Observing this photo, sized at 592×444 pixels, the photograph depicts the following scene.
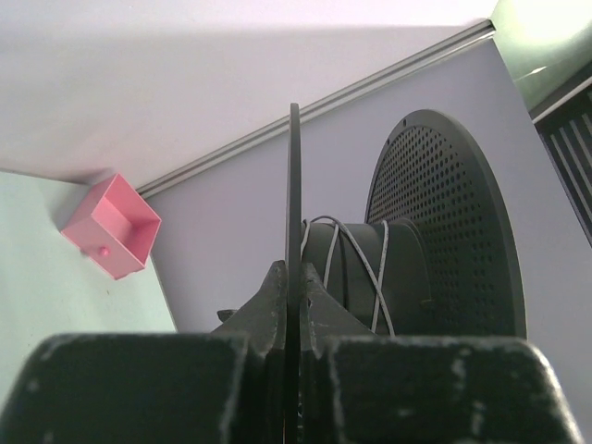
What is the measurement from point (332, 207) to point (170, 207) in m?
0.44

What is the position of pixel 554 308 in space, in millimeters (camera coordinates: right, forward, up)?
(534, 748, -175)

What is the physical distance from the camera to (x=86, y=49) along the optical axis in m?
0.45

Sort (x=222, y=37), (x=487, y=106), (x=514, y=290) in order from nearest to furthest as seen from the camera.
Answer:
(x=514, y=290) → (x=222, y=37) → (x=487, y=106)

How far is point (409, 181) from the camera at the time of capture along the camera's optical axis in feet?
0.60

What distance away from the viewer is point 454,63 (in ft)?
2.68

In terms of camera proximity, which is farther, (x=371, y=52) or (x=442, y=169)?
(x=371, y=52)

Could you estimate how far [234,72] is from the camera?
2.048 feet

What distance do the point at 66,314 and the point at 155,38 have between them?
472 mm

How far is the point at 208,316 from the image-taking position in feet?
3.06

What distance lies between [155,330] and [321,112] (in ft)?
2.09

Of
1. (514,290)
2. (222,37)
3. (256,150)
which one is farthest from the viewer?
(256,150)

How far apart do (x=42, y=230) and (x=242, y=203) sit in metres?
0.43

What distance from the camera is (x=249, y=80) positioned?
0.67 metres

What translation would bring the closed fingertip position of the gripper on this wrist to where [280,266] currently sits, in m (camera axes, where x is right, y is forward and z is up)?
(-0.005, -0.014, 0.002)

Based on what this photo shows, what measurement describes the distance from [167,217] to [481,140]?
0.80m

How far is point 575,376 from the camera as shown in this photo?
28.84 inches

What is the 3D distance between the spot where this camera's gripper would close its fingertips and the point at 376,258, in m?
0.04

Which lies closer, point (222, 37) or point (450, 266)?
point (450, 266)

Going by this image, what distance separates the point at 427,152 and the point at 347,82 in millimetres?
732

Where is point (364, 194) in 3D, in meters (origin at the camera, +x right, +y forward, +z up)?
(0.155, 0.854, 0.071)

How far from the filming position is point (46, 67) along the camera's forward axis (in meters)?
0.45

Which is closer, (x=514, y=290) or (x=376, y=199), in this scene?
(x=514, y=290)

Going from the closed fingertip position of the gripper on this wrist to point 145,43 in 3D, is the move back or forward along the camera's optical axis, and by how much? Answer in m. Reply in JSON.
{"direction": "forward", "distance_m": 0.329}

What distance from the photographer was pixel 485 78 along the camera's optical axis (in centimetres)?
80.2

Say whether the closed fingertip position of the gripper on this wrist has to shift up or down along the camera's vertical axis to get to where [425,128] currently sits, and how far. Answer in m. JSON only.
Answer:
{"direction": "up", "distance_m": 0.062}

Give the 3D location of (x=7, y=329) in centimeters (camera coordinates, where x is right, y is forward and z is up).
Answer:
(-42.0, 51.7, -15.1)
